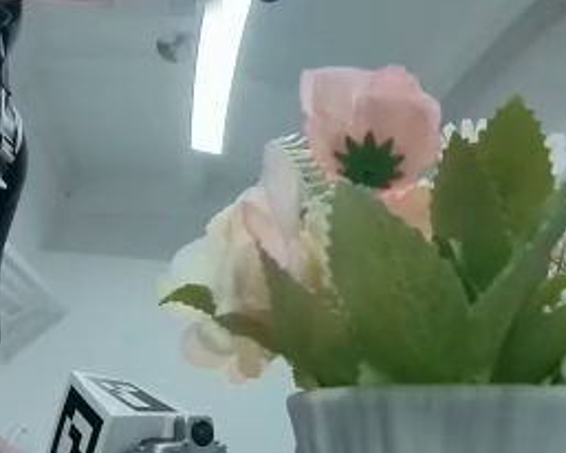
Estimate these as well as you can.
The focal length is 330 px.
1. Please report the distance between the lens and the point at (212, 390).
288 centimetres
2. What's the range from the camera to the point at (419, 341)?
6 centimetres
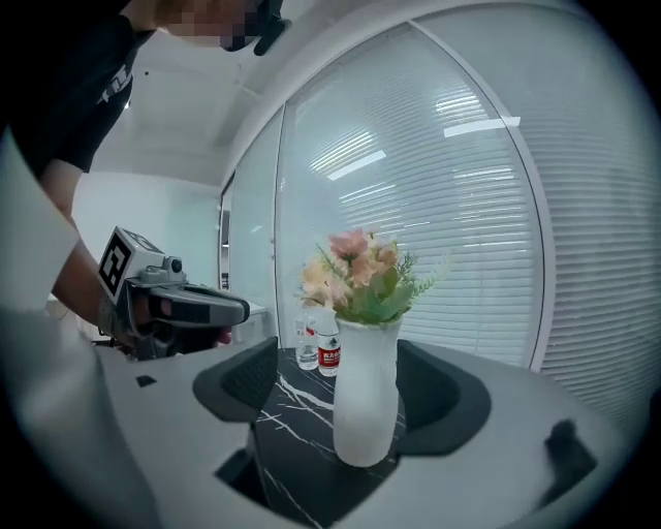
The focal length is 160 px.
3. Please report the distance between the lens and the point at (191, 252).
201 centimetres
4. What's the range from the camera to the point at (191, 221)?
202 centimetres
